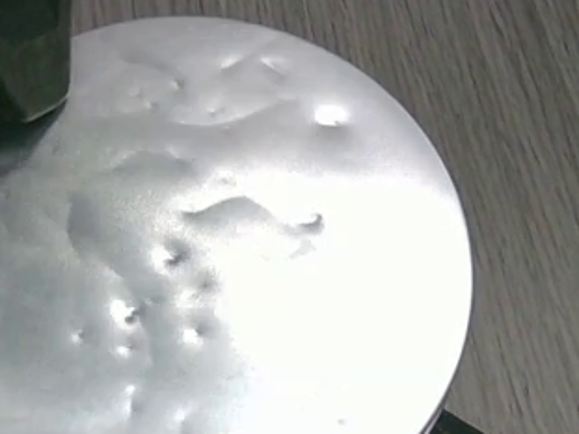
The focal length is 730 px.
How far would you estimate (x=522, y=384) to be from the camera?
0.163 m

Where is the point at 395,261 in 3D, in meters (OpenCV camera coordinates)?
(0.014, 0.006, 0.100)

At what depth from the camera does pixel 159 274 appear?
0.316 feet

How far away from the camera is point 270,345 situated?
0.305 ft

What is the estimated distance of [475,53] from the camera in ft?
0.687

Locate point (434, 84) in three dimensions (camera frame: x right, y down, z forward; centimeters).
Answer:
(3.7, -3.4, 20.3)

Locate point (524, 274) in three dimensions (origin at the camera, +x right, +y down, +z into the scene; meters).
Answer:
(0.054, 0.014, 0.177)

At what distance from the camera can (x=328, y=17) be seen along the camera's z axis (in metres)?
0.212

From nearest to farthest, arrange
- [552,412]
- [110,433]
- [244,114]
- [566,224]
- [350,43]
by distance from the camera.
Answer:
[110,433], [244,114], [552,412], [566,224], [350,43]

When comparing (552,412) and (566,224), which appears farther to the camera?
(566,224)

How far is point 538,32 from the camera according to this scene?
0.214m

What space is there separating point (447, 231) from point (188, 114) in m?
0.040

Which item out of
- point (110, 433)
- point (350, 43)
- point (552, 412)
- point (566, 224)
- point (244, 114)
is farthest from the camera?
point (350, 43)

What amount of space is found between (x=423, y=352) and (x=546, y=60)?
0.138 metres

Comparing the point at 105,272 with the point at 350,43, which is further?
the point at 350,43

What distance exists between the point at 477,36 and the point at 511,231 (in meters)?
0.060

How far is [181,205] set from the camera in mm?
101

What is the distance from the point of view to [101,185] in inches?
4.02

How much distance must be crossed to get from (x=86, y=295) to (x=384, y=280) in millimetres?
39

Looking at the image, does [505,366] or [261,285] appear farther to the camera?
[505,366]

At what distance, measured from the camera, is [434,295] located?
9.8 centimetres

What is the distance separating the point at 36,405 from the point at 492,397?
0.351ft

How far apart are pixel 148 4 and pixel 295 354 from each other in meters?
0.147
